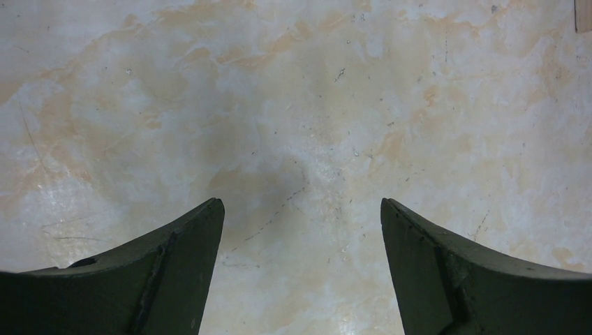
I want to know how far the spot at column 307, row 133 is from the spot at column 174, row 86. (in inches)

3.2

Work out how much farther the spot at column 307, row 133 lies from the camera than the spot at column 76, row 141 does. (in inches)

1.5

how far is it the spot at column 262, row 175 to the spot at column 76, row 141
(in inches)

3.9

